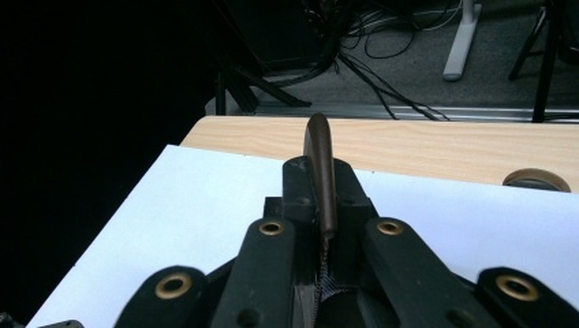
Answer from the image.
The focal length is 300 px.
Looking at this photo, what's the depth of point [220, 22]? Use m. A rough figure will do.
1.4 m.

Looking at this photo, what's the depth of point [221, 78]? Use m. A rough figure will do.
1.5 m.

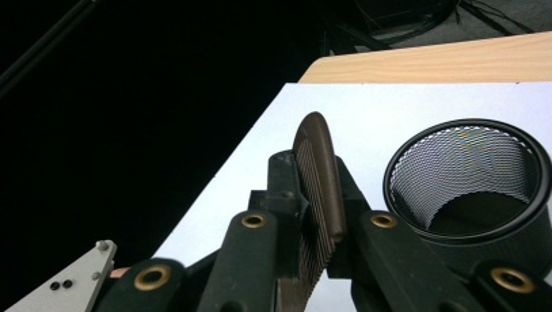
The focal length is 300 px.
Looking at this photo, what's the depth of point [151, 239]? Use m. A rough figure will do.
1.2 m.

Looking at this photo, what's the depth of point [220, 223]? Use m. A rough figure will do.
0.5 m.

